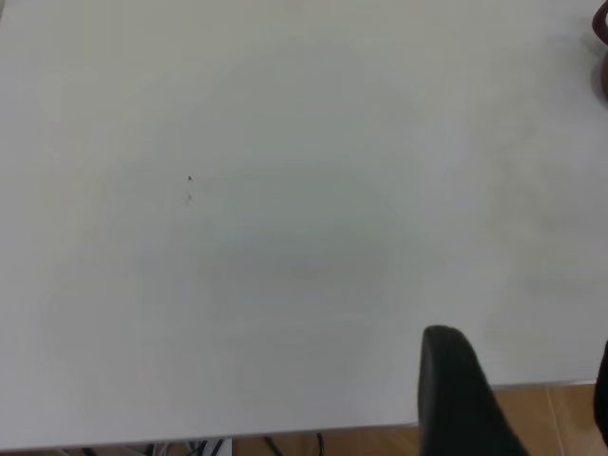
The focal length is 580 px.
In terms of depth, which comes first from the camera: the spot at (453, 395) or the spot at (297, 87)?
the spot at (453, 395)

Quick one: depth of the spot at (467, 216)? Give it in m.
approx. 0.523 meters

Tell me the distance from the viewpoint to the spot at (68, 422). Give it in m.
approx. 0.459 meters

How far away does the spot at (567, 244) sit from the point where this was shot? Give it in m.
approx. 0.508 meters

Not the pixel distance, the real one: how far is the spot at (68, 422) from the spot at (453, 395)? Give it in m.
approx. 0.439 meters

